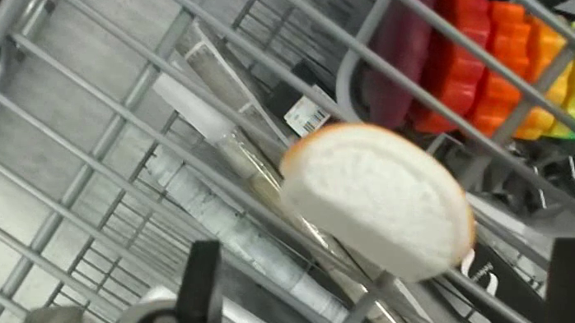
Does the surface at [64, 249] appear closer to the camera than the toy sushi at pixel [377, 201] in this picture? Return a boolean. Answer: false
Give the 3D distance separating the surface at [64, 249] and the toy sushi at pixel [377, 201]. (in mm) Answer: roughly 859 mm
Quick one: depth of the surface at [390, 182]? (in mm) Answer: roughly 174 mm
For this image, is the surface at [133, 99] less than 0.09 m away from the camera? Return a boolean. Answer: false
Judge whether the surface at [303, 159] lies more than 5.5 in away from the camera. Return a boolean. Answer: true
